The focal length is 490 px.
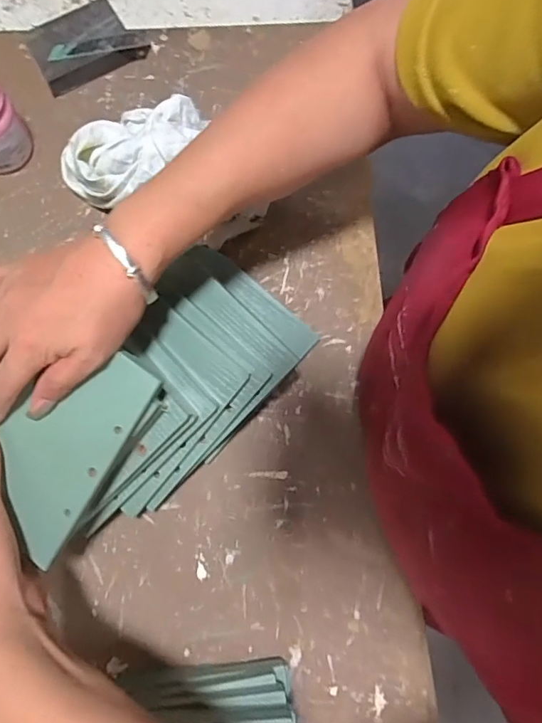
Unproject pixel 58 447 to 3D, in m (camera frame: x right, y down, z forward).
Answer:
(-0.140, 0.052, 0.302)

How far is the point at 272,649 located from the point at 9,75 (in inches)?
23.86

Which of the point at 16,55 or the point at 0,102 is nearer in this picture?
the point at 0,102

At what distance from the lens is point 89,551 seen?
40.4 centimetres

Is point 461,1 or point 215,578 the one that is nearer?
point 461,1

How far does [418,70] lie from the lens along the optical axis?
25.6 cm

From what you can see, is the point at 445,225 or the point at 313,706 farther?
the point at 313,706

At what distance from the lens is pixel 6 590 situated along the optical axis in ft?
0.890

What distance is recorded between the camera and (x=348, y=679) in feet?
1.399

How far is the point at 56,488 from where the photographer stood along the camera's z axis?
0.305 m

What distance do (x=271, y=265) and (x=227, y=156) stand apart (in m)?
0.190

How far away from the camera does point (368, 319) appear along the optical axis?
0.466 meters

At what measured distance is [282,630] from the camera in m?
0.422

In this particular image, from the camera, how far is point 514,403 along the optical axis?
0.206 m

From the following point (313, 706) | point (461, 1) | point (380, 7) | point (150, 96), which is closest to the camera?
point (461, 1)

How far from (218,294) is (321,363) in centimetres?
12.1

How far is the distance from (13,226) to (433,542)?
0.425 meters

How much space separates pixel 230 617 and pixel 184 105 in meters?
0.417

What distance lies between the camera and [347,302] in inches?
18.38

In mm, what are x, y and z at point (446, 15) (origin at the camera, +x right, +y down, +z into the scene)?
(82, -171, 236)

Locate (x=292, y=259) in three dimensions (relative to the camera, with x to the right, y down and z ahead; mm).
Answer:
(13, -102, 464)

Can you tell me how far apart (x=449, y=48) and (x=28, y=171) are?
1.284 ft

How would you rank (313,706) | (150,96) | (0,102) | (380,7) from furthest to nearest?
(150,96), (313,706), (0,102), (380,7)
